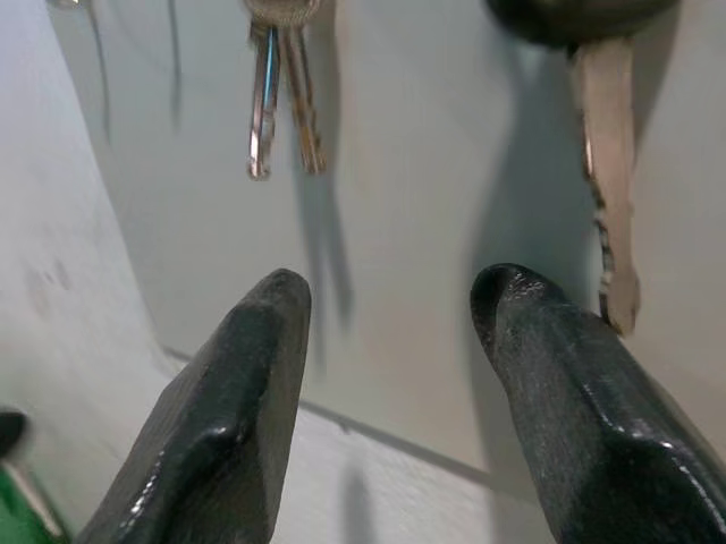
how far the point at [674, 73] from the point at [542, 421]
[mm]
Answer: 55 millimetres
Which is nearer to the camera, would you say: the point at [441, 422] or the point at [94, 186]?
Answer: the point at [441, 422]
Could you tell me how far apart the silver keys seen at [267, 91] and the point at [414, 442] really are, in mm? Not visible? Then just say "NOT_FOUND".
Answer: 98 millimetres
